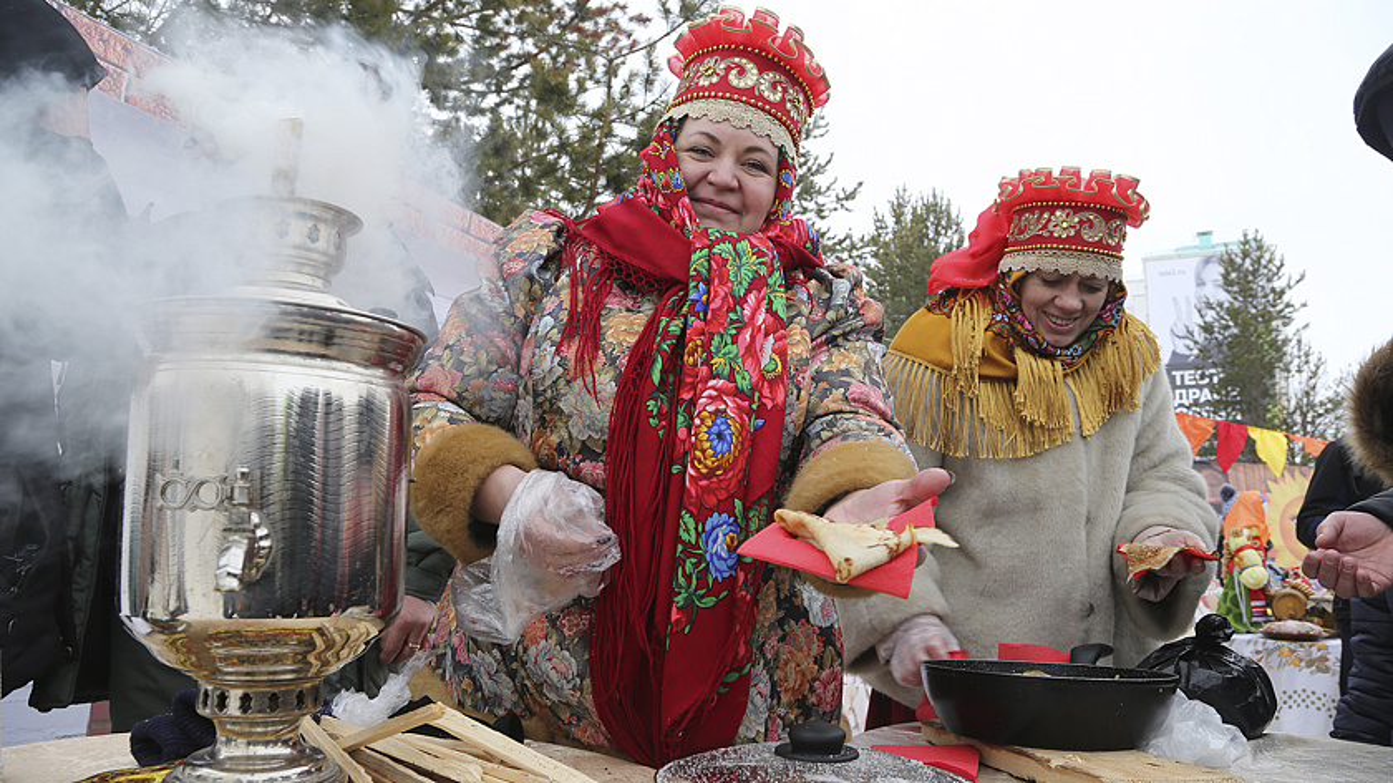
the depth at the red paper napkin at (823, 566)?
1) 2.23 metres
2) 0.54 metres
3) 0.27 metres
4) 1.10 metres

4

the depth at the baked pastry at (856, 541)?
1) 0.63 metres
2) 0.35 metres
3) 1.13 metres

3

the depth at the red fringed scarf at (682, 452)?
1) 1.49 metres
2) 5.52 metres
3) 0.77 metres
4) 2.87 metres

1

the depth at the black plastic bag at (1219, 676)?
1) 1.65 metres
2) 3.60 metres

1

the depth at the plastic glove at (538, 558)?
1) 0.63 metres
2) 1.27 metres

2

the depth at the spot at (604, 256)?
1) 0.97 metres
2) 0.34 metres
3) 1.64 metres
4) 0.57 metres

3

